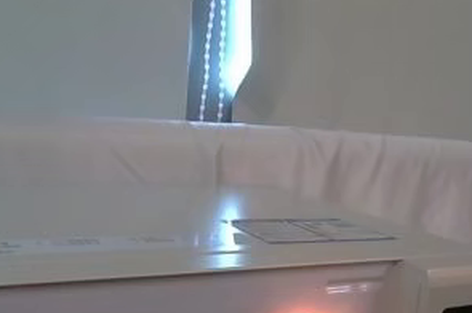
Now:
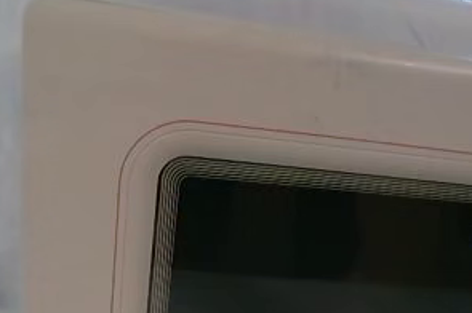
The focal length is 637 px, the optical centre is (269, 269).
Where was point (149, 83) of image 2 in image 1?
out of view
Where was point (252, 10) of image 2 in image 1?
out of view
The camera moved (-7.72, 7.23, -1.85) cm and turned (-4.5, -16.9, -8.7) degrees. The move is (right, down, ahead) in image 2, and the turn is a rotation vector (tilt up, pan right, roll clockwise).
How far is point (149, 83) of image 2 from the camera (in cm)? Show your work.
Match in image 1: out of view, so can't triangulate
Depth ≈ 24.3 cm
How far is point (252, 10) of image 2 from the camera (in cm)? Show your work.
Match in image 1: out of view, so can't triangulate
Depth ≈ 55.2 cm
